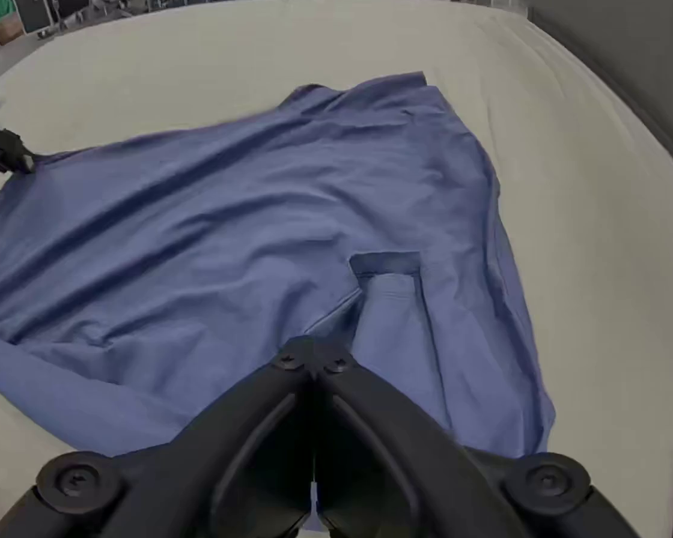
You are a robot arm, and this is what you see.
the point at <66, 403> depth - 19.9 centimetres
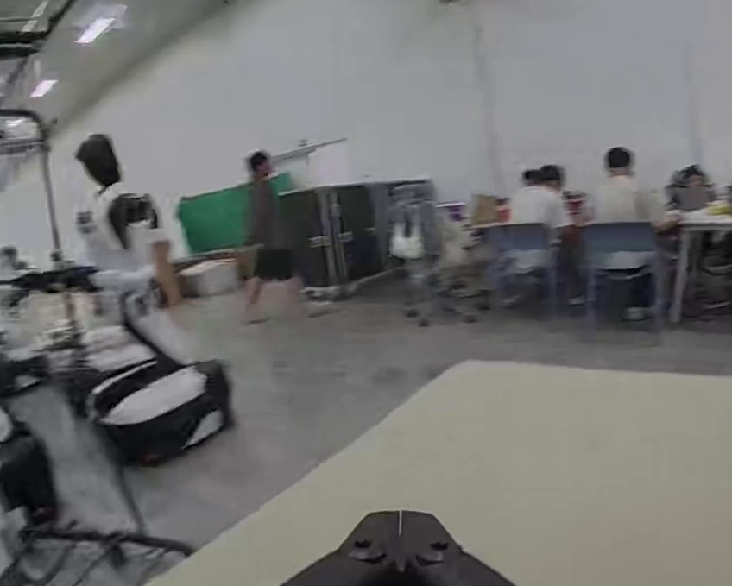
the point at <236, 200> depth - 824.6 centimetres
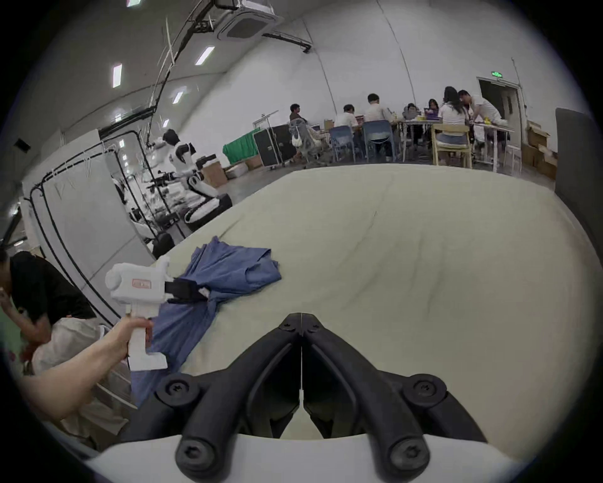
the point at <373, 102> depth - 214.2 centimetres
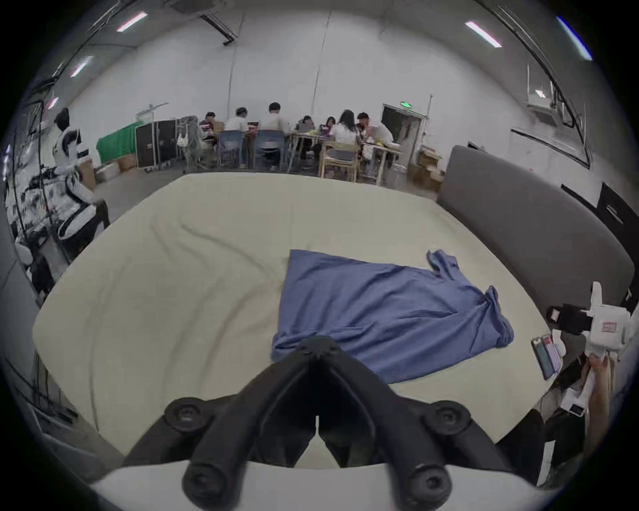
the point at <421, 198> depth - 129.8 centimetres
